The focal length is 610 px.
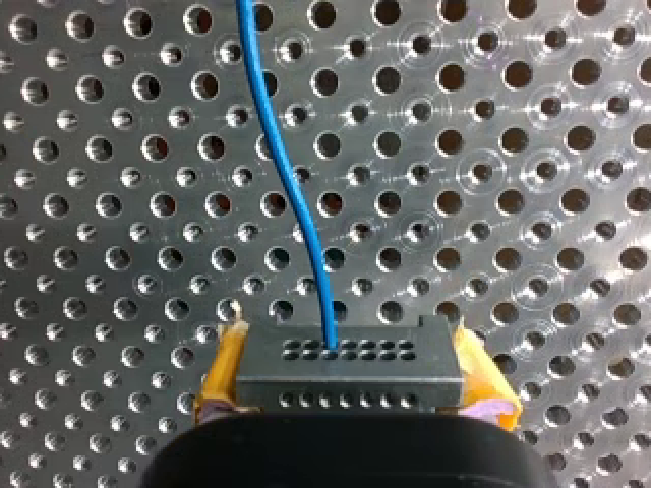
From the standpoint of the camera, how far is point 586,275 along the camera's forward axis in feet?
0.676

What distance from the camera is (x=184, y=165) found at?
21.5cm

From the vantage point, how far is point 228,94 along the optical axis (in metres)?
0.205

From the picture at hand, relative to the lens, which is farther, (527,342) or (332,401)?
(527,342)

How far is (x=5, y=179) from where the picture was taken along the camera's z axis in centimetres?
22.6

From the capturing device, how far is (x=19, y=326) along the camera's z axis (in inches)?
9.58

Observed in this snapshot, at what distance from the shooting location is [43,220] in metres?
0.228

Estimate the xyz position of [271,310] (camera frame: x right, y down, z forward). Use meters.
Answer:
(-0.020, 0.025, 0.227)

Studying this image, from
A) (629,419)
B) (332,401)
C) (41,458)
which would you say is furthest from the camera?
(41,458)

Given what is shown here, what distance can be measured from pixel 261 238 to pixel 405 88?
7.2 cm

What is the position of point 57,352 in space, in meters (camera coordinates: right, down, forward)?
(-0.106, 0.043, 0.244)

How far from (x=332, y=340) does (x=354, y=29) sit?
0.364ft

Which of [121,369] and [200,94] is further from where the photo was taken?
[121,369]

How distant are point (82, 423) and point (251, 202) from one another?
12.2 cm

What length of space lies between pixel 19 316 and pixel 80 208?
0.054m

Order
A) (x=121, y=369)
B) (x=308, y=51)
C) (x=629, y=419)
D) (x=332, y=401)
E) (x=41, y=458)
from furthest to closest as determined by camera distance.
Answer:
(x=41, y=458)
(x=121, y=369)
(x=629, y=419)
(x=308, y=51)
(x=332, y=401)

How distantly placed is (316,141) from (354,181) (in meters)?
0.019

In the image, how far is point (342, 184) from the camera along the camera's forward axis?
0.208 metres

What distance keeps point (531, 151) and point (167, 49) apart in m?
0.123

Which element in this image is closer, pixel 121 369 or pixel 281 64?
pixel 281 64

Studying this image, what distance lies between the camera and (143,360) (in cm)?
24.0

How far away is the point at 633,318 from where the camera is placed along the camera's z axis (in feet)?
0.688

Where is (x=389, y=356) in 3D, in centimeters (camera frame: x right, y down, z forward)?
(1.3, 2.3, 12.5)
